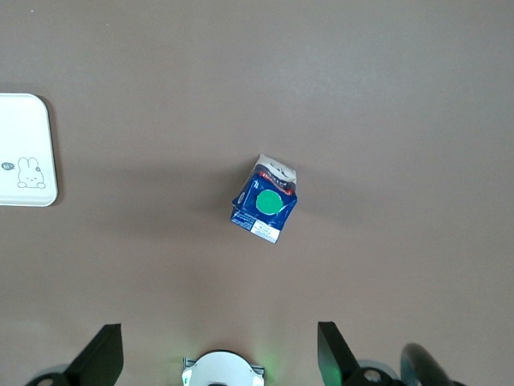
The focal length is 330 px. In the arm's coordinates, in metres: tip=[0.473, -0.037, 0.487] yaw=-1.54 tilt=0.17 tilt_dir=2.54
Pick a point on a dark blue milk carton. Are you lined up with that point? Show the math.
Dark blue milk carton: pixel (265, 202)
Where the gripper would land: (253, 196)
Gap right in the picture ≈ 0.018 m
Gap up in the picture ≈ -0.007 m
Picture right, in the arm's axes = (cos(yaw), sin(yaw)) = (cos(-1.54), sin(-1.54)) = (0.031, -1.000)
Picture up, in the arm's axes = (-sin(yaw), cos(yaw)) = (1.000, 0.031)
Move = gap right * picture right + gap up * picture up = 0.018 * (0.031, -1.000) + (-0.007) * (1.000, 0.031) = (-0.006, -0.018) m
New position = tip + move = (0.473, -0.037) + (-0.006, -0.018) = (0.467, -0.055) m
Length of the move = sqrt((-0.006)^2 + (-0.018)^2) = 0.019 m
Lined up (within 0.02 m)? 0.019 < 0.02, so yes
